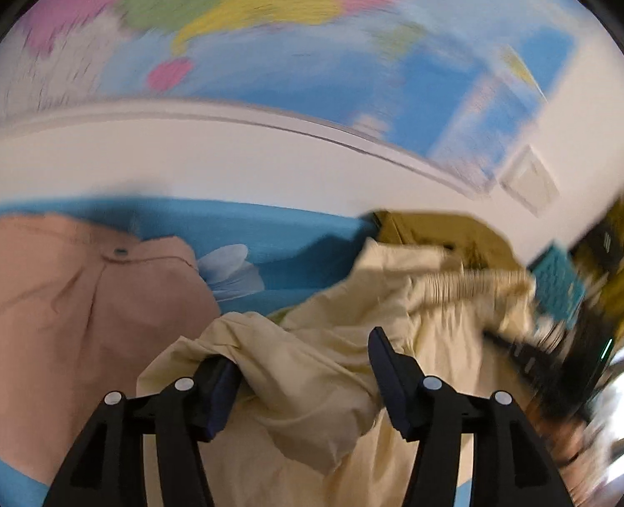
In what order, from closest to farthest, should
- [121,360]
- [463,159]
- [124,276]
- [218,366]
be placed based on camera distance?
[218,366], [121,360], [124,276], [463,159]

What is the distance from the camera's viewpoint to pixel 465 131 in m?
0.227

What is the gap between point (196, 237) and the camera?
249 millimetres

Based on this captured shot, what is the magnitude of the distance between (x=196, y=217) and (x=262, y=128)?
0.111 metres

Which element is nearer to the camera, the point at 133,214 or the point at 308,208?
the point at 133,214

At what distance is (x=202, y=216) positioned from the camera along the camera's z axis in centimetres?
24.0

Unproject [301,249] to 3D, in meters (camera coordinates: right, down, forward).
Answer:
(-0.012, -0.005, 0.299)

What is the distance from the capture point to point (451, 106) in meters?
0.200

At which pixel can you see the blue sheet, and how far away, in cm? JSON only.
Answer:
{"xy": [273, 229], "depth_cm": 27.4}

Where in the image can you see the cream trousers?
[307,383]

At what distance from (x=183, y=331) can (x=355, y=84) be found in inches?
9.28

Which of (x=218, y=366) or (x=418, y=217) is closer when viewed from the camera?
(x=218, y=366)

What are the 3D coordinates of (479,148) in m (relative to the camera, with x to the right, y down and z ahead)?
(0.208, -0.134, 0.249)

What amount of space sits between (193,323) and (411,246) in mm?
229

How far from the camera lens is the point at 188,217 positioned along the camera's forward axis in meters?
0.235

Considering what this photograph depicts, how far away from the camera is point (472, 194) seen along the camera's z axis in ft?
1.047

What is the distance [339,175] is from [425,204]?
14.0cm

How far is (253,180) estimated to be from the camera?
0.239 metres

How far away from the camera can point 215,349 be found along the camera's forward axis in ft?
0.295
